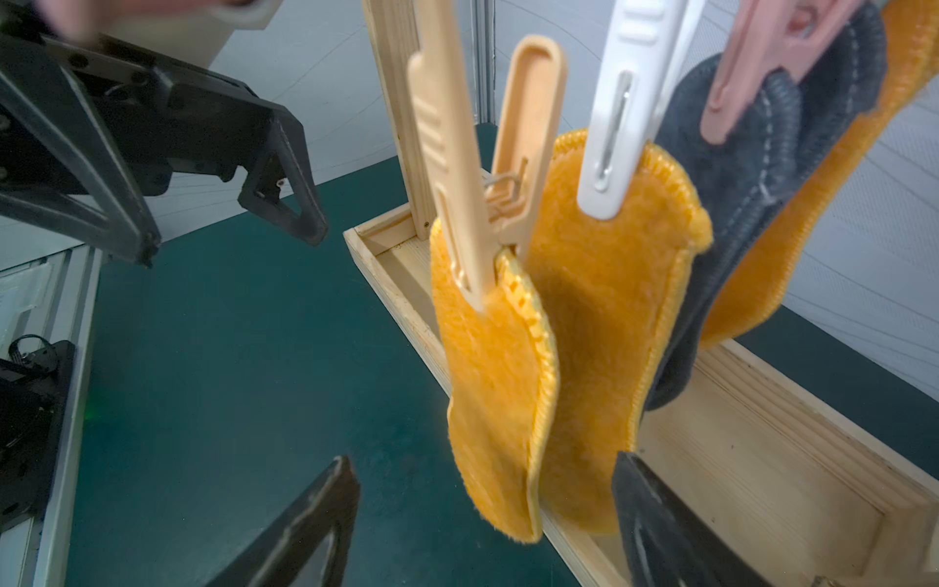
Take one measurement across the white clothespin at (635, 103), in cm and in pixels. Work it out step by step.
Real size: about 1.7 cm
Opposite edges: (596, 90), (663, 113)
Size in the image = sqrt((663 - 596)^2 + (113 - 90)^2) = 71 px
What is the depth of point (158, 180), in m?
0.175
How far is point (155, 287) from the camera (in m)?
0.465
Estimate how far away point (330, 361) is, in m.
0.384
